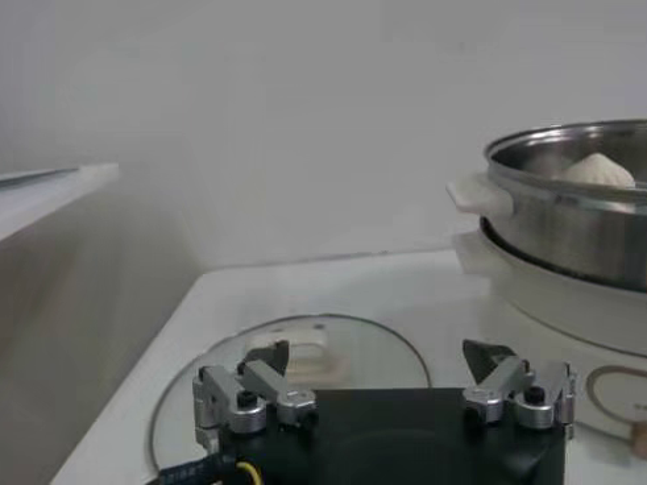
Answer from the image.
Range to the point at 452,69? Approx. 25.1 inches.
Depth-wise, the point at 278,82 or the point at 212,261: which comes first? The point at 278,82.
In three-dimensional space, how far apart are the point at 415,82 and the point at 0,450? Approx. 43.7 inches.
